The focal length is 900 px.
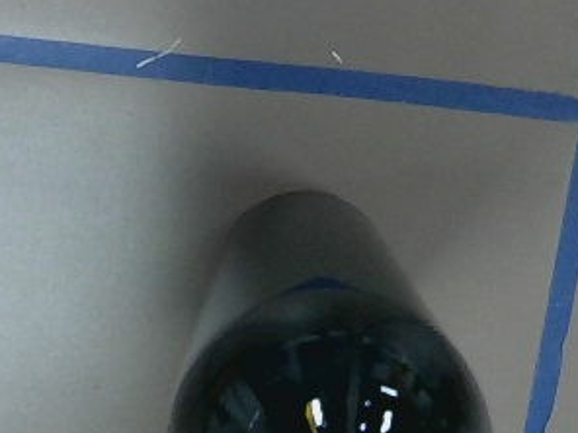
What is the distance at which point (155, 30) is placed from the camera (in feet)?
1.07

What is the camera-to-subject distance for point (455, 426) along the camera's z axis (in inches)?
7.19

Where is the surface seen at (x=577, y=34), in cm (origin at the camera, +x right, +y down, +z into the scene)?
(10.4, -6.6, 32.8)

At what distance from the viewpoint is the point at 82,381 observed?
0.35 meters

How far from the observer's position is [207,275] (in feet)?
1.13

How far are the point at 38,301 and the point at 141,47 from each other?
0.10 m

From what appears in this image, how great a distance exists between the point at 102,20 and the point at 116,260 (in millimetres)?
89

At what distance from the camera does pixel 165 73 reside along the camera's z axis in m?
0.33

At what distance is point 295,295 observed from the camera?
19.9 centimetres

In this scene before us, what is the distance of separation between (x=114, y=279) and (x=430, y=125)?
13.2 centimetres

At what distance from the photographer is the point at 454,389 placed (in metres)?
0.19

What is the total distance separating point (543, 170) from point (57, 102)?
7.14 inches

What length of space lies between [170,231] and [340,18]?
0.10 meters

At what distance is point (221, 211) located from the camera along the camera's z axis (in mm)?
339

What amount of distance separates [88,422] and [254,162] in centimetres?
12.3

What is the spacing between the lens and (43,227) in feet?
1.11

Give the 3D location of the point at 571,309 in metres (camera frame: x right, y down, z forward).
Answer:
(0.108, 0.036, 0.349)

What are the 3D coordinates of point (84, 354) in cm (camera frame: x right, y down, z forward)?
(-7.9, 5.4, 34.9)
